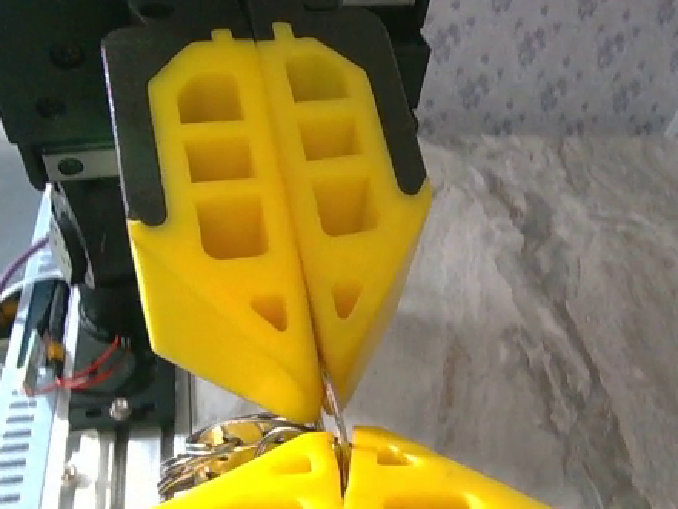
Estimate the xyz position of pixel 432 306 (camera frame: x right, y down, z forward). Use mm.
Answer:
(82, 45, 528)

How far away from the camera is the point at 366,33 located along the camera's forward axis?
113 mm

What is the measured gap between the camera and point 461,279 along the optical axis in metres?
0.557

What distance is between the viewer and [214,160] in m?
0.099

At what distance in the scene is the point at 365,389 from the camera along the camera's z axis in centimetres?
45.7

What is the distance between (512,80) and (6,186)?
0.601m

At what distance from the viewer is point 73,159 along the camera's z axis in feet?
0.478

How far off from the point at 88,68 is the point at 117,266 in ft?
0.866

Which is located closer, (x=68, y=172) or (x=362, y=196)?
(x=362, y=196)

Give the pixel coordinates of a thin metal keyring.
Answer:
(332, 406)

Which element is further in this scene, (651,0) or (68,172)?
(651,0)

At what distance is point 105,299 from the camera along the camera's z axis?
0.411 meters

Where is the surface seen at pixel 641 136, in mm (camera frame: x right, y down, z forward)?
(412, -161, 809)

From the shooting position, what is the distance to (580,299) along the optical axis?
0.559 metres

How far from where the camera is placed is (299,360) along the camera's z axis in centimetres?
8.9

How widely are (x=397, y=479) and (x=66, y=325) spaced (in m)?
0.448

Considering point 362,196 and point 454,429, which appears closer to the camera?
point 362,196

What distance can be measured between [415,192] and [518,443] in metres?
0.387
